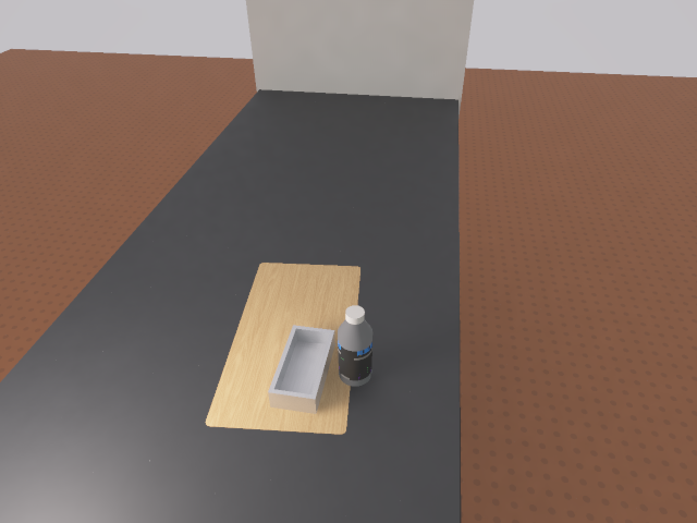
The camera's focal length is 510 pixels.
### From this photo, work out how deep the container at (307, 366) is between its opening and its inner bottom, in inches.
1.2 inches

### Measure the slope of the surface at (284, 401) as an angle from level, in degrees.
90°

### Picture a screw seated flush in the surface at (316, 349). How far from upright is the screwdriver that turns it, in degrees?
1°

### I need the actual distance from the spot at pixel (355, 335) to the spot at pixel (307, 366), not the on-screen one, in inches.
5.6 inches

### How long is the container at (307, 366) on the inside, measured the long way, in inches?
5.4 inches

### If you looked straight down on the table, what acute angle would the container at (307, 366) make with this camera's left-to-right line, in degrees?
80°

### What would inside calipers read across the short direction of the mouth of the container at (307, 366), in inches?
2.5 inches

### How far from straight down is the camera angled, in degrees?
52°

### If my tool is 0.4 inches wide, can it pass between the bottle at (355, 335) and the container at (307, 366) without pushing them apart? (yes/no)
yes

